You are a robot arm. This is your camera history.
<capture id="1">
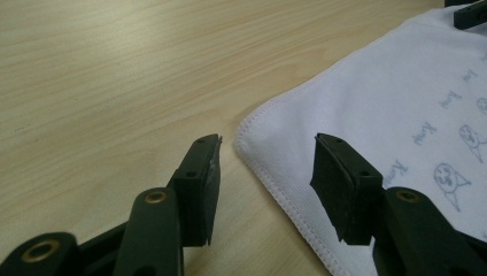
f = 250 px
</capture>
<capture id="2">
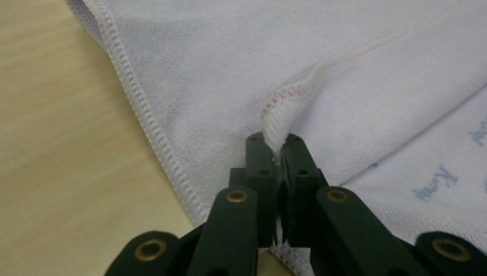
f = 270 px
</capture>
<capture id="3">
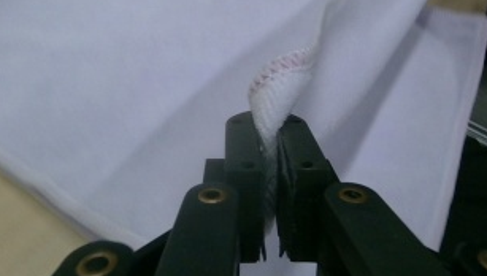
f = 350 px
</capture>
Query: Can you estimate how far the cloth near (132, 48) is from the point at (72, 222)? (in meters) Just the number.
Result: 0.153
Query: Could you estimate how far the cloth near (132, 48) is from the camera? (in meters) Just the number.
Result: 0.284
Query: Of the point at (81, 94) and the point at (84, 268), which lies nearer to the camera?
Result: point at (84, 268)
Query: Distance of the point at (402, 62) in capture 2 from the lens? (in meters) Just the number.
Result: 0.173
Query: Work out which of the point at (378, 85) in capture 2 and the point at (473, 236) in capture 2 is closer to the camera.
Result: point at (473, 236) in capture 2
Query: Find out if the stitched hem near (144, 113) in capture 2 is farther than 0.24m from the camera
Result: No.
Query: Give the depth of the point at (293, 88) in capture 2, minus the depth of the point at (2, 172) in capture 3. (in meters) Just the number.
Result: -0.075
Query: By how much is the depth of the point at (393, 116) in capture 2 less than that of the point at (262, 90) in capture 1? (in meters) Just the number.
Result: 0.037
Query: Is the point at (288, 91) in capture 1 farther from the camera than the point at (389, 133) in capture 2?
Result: Yes.
